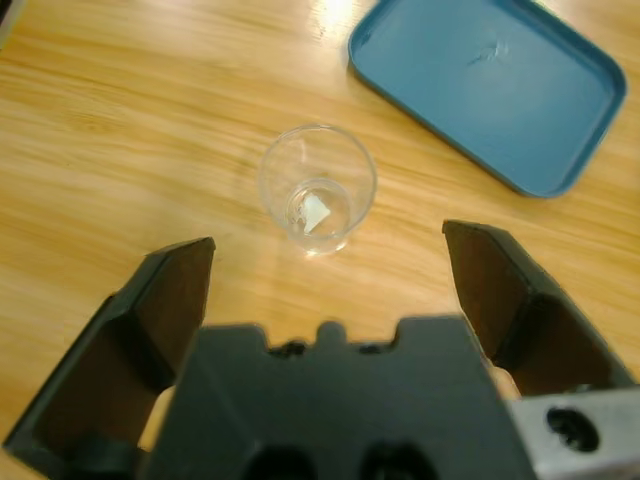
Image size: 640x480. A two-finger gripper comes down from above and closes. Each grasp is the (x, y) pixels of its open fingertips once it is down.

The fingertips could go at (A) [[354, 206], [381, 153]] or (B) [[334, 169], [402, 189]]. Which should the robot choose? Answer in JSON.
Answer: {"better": "B", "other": "slips"}

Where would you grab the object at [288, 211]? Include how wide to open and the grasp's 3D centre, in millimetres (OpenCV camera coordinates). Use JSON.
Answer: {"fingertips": [[336, 173], [390, 157]], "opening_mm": 50, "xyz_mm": [32, -82, 261]}

